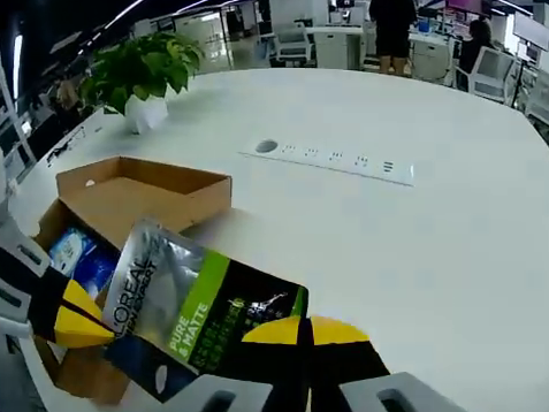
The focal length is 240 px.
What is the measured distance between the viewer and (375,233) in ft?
0.850

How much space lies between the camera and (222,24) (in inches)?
178.71

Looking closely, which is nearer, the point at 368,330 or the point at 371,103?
the point at 368,330

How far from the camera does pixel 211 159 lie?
0.433 metres

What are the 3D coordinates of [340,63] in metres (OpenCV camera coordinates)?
(0.735, -1.721, 2.481)

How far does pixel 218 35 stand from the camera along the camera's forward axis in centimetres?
465.5

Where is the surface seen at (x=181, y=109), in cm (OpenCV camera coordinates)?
(-31.1, -31.1, 70.9)

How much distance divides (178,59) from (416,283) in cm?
71.3

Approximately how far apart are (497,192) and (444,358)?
280 millimetres

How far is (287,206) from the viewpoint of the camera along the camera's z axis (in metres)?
0.314

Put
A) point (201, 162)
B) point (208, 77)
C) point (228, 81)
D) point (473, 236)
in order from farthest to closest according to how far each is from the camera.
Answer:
point (208, 77) → point (228, 81) → point (201, 162) → point (473, 236)

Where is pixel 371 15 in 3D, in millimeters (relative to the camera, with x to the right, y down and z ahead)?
(887, -1938, 1733)

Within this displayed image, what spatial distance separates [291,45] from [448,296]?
3.258 meters

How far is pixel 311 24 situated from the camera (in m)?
3.952

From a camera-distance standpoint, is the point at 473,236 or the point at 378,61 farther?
the point at 378,61

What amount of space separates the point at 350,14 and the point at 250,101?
529.0 cm

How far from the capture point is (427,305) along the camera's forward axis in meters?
0.184

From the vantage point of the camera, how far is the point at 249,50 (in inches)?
169.33

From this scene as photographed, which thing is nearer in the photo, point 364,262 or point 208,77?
point 364,262

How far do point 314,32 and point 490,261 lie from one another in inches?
119.72

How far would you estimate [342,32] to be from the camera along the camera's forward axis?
220.4 cm

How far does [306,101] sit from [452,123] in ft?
1.181

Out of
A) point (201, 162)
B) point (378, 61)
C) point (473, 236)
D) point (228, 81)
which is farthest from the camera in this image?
point (378, 61)
